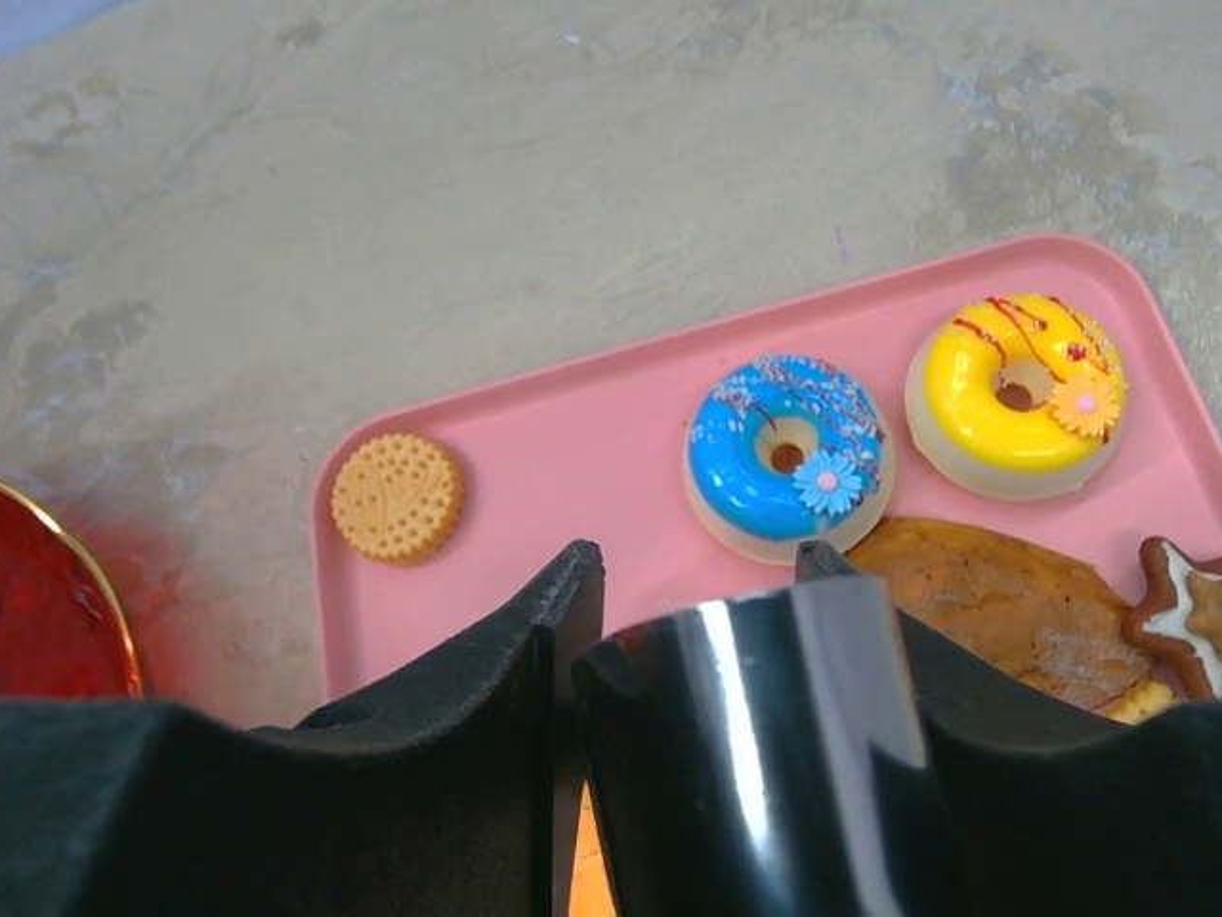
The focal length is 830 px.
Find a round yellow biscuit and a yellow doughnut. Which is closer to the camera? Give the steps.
Round yellow biscuit: pixel (398, 482), depth ~ 29.6 cm
Yellow doughnut: pixel (1016, 377), depth ~ 26.4 cm
Depths: 26.4 < 29.6
Closer: yellow doughnut
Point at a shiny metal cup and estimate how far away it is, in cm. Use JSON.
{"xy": [768, 803], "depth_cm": 7.0}
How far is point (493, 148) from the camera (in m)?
0.35
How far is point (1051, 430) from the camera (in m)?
0.25
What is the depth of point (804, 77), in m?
0.34
